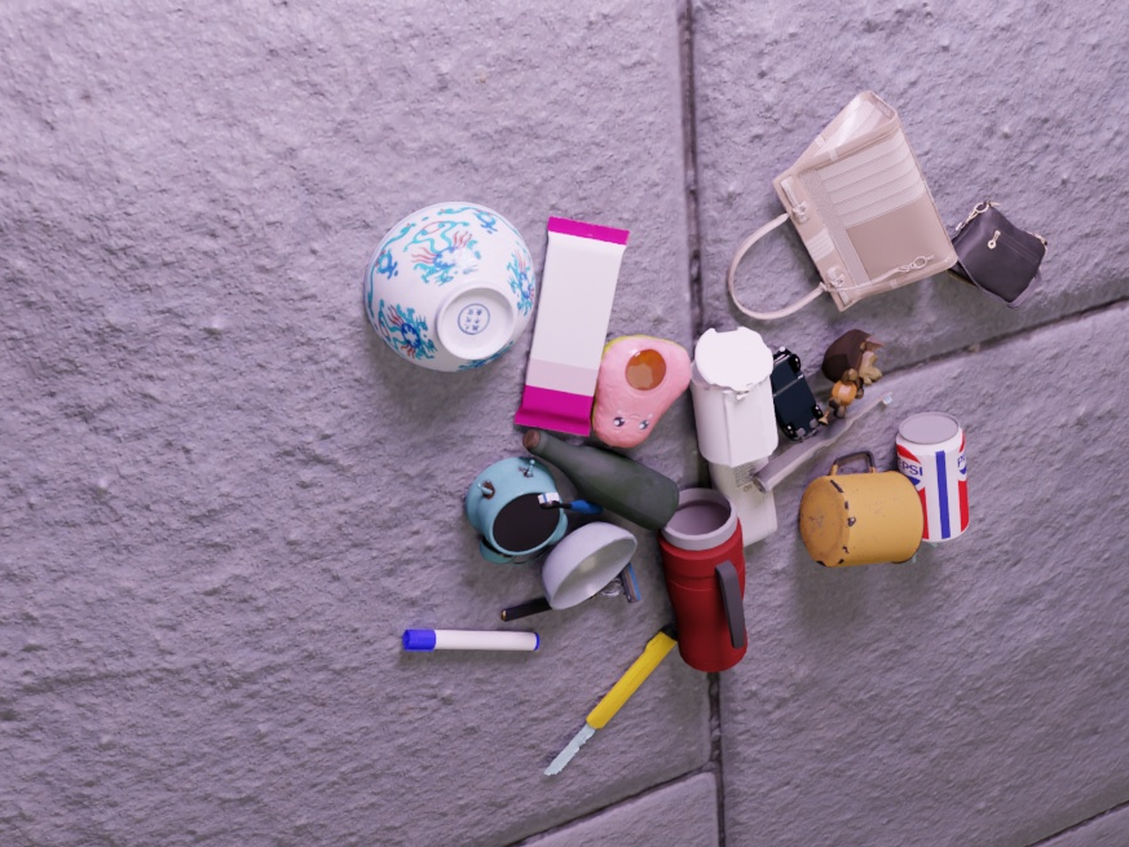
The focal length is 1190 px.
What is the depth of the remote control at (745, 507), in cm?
122.2
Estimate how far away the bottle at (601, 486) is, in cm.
111.5
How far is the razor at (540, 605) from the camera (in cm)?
121.1
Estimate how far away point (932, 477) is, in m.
1.251
